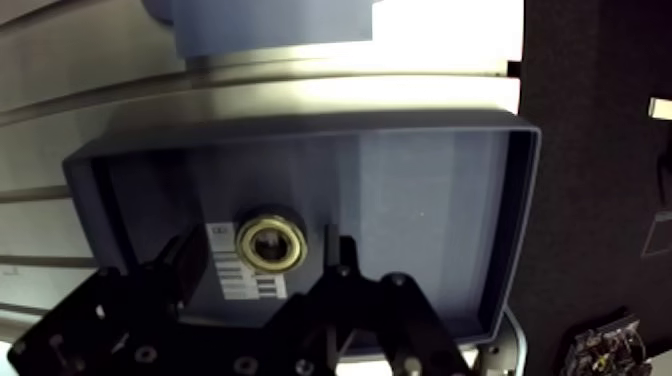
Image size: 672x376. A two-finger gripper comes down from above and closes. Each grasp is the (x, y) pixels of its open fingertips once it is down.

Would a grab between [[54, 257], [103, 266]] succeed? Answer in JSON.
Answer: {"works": false, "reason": "misses"}

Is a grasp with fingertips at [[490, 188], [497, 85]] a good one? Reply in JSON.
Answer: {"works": false, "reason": "off_balance"}

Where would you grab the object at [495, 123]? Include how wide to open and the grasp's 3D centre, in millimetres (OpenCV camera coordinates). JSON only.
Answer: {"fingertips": [[289, 92], [293, 159]], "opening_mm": 29, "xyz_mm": [-17, -31, 160]}

